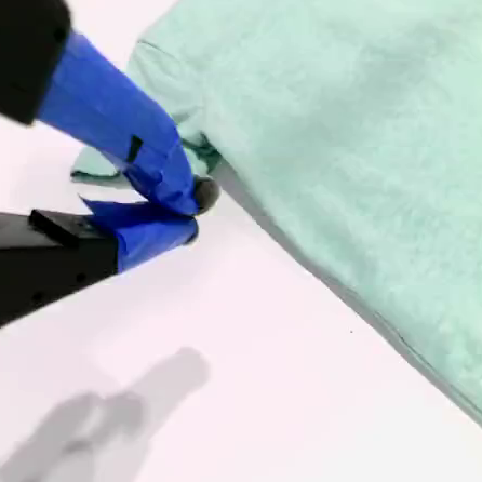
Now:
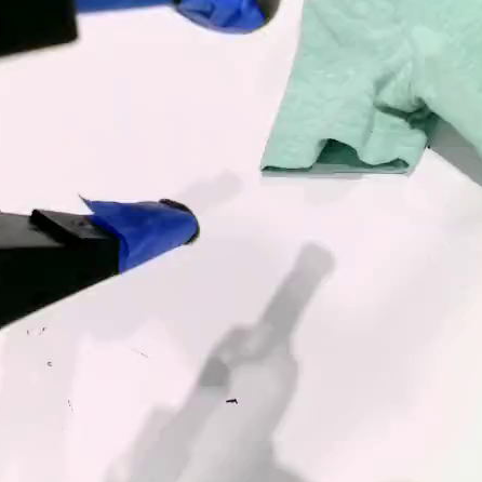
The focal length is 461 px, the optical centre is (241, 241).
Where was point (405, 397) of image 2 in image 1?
[159, 305]
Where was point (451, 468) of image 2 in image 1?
[174, 350]
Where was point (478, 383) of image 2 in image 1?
[208, 293]
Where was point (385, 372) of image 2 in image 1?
[151, 288]
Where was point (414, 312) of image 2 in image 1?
[184, 250]
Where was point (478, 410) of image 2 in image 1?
[203, 311]
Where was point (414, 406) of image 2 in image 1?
[163, 311]
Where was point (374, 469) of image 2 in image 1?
[119, 358]
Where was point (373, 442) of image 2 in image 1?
[125, 338]
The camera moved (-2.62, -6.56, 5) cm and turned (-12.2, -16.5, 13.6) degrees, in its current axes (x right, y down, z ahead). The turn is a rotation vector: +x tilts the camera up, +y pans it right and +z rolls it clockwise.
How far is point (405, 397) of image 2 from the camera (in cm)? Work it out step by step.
Same point in image 1: (159, 305)
Lens distortion: too large to triangulate
Estimated depth: about 14.8 cm
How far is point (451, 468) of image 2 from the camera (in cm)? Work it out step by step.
Same point in image 1: (174, 350)
Lens distortion: too large to triangulate
Estimated depth: about 13.7 cm
